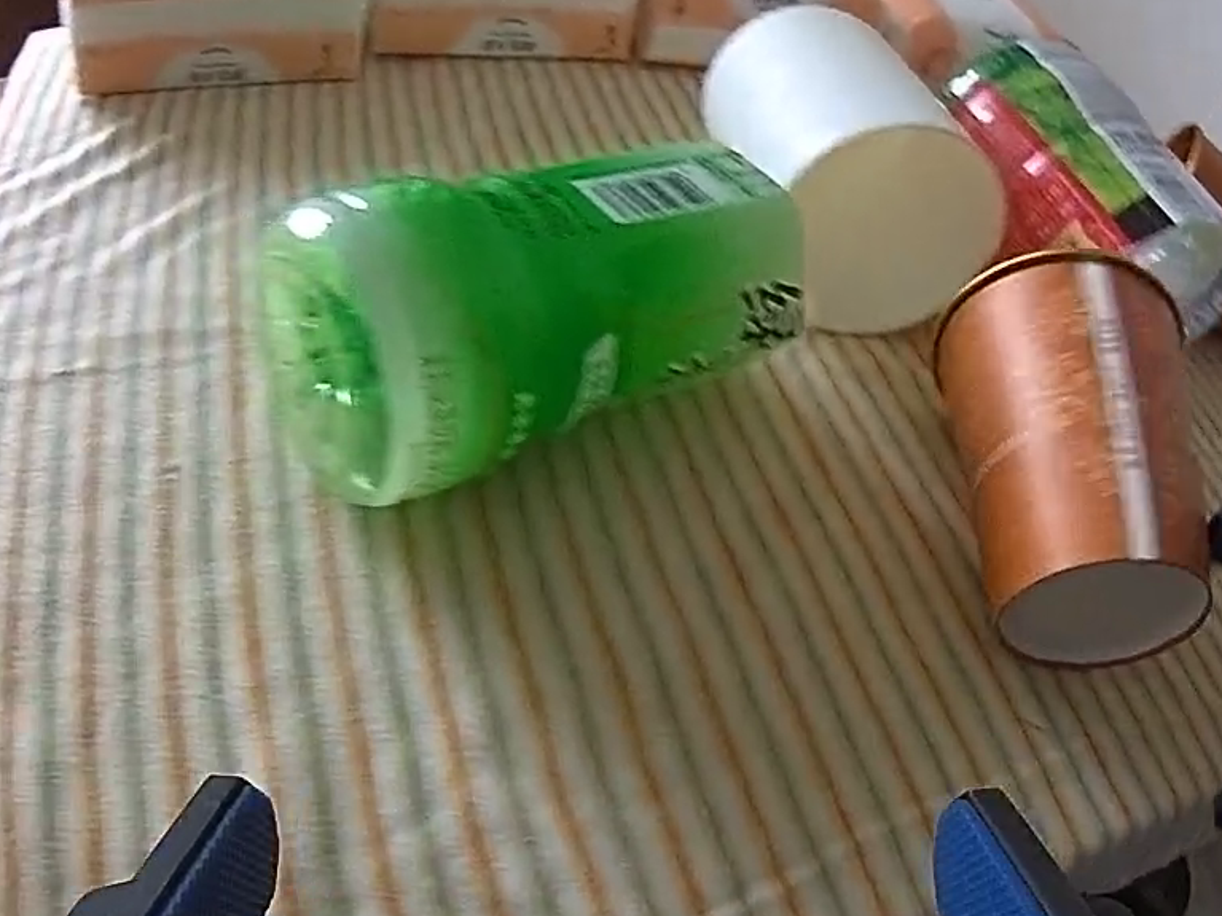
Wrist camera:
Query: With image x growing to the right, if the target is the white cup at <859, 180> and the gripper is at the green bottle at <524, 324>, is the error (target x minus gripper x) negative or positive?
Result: positive
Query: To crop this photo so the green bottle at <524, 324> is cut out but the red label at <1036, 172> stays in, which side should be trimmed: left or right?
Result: left
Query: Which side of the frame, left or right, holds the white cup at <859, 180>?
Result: right
